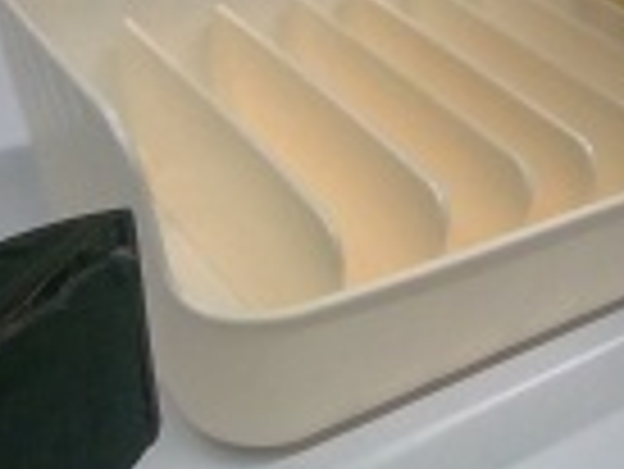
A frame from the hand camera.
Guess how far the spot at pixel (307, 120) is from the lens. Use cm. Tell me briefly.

Close to 28.2 cm.

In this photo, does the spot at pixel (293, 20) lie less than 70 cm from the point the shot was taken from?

yep

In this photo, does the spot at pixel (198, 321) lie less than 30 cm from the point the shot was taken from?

yep

